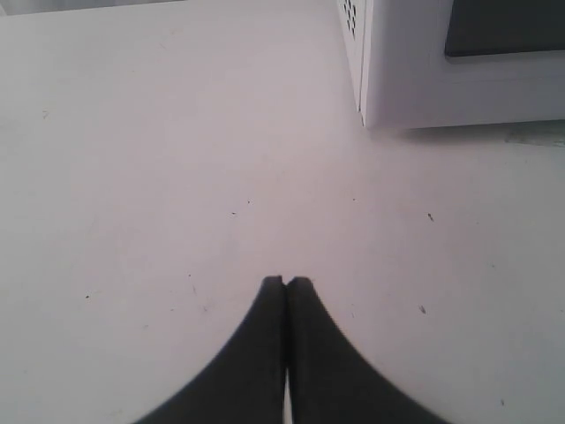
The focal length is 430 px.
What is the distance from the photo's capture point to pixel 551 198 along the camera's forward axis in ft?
0.993

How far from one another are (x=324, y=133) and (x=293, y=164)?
0.165 feet

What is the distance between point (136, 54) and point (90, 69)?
58mm

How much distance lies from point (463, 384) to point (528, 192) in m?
0.159

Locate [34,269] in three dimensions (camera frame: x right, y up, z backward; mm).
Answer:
(-161, -51, -287)

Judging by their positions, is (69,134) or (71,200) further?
(69,134)

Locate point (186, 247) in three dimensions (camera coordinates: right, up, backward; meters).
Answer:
(-0.063, -0.037, -0.293)

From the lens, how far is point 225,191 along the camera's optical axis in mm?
335

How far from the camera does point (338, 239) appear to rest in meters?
0.289

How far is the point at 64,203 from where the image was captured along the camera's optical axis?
0.336m

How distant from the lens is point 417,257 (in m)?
0.273

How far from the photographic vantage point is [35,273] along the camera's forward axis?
0.285 metres

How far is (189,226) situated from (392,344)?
0.156 m

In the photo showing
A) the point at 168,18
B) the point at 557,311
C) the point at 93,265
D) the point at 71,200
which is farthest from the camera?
the point at 168,18

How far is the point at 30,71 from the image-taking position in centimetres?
52.5

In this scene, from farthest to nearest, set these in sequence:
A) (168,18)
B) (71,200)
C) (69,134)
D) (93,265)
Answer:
1. (168,18)
2. (69,134)
3. (71,200)
4. (93,265)

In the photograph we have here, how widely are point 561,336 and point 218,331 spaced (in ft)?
0.594

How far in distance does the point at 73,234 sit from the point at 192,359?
14.0cm

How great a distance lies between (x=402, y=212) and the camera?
0.303 metres

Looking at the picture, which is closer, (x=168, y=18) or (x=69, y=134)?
(x=69, y=134)

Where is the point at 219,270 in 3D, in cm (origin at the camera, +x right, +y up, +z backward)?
(-3.9, -5.0, -27.6)

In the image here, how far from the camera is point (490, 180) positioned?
320 mm

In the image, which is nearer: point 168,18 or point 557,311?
point 557,311
